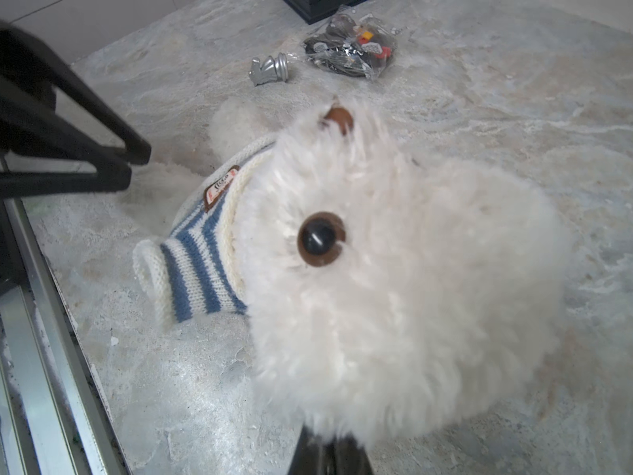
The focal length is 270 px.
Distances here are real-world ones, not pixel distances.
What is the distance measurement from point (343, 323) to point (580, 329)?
242 millimetres

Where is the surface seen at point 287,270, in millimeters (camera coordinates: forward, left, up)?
(83, 9, -10)

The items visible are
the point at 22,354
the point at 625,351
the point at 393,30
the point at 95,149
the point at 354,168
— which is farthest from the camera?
the point at 393,30

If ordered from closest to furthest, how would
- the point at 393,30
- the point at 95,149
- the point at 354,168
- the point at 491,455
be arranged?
the point at 354,168 < the point at 95,149 < the point at 491,455 < the point at 393,30

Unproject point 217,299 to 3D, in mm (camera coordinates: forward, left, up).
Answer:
(152, 56, -34)

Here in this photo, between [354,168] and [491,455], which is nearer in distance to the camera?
[354,168]

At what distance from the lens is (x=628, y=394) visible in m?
0.176

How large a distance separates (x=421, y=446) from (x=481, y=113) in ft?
1.075

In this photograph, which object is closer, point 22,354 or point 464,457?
point 464,457

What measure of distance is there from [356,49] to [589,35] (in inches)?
12.31

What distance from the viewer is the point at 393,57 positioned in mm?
377

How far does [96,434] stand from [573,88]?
57.4cm

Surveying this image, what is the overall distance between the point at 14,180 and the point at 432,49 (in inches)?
17.69

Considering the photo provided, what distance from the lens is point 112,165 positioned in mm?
152

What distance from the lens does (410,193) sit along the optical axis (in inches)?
2.95

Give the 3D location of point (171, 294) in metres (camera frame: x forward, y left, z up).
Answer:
(0.153, 0.082, -0.031)

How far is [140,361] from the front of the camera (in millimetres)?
223

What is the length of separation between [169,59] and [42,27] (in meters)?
0.232

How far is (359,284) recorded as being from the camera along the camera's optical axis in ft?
0.229

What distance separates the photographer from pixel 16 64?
159 millimetres

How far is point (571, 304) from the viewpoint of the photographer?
0.682 feet

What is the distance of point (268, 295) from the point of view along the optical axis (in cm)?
8.6

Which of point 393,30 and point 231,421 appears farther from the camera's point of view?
point 393,30
